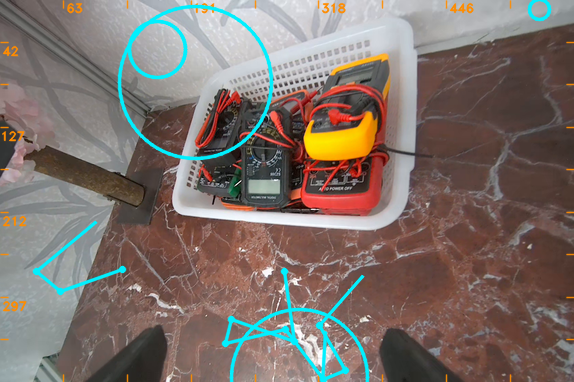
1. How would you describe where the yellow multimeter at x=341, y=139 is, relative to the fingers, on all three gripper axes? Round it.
right: 6 centimeters, up: 5 centimeters and forward: 15 centimeters
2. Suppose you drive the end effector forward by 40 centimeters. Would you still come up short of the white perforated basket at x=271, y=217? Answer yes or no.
no
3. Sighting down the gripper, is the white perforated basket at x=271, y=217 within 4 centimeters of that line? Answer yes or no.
no
